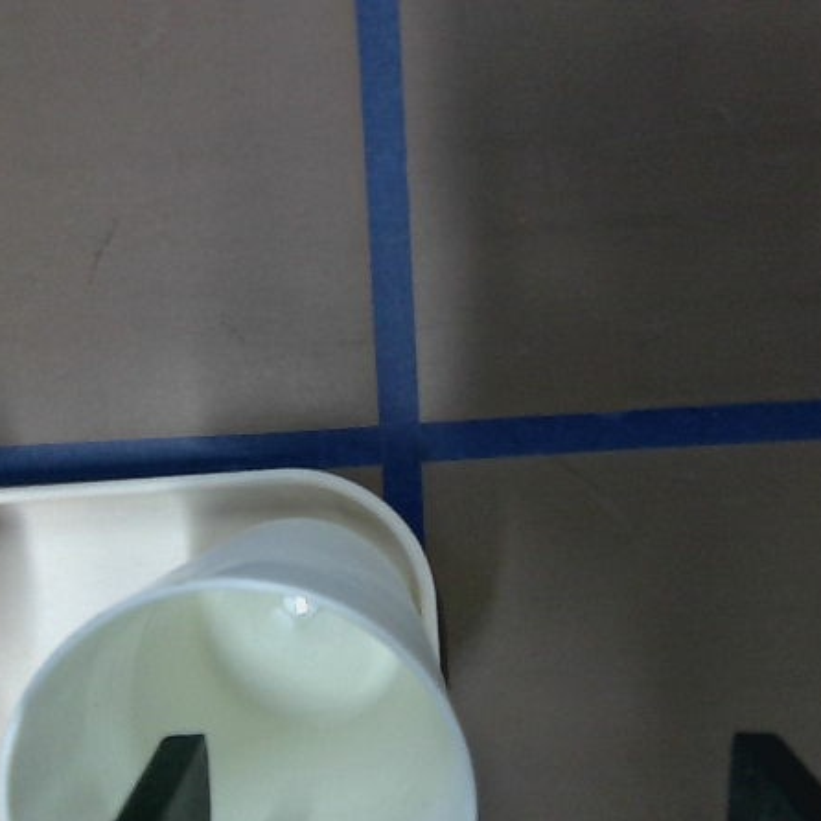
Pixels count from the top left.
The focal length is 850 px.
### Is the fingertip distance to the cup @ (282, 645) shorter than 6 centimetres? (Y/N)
N

